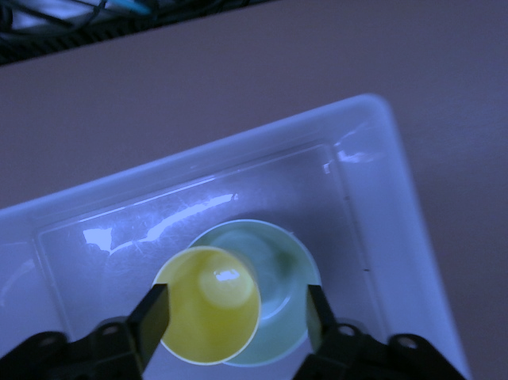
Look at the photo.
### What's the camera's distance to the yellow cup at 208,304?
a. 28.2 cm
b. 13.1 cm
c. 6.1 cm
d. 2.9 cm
a

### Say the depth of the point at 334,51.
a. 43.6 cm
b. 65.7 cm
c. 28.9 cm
c

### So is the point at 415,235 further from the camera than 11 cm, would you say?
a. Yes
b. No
a

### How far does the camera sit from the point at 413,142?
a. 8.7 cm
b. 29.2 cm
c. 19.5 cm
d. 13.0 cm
b

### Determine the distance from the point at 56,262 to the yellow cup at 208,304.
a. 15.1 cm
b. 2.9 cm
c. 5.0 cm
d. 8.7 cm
a

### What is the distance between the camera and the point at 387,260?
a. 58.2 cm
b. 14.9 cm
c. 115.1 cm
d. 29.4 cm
d

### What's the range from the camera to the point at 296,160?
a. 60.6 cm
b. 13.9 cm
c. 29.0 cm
c

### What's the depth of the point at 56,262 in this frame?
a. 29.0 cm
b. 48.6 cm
a

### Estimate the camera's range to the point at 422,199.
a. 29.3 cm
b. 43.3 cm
a

